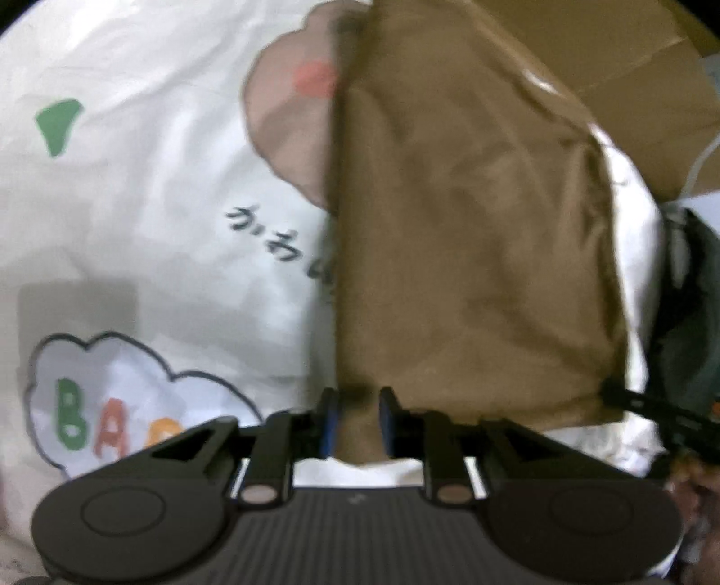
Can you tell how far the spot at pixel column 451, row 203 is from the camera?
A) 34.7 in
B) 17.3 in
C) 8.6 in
C
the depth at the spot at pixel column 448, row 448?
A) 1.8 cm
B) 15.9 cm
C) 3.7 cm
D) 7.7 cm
D
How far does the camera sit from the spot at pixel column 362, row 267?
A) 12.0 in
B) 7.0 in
B
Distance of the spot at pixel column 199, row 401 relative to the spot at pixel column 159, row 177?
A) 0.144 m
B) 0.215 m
A
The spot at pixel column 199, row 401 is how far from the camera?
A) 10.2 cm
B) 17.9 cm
B
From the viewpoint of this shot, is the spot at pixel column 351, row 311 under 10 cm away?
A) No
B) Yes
A
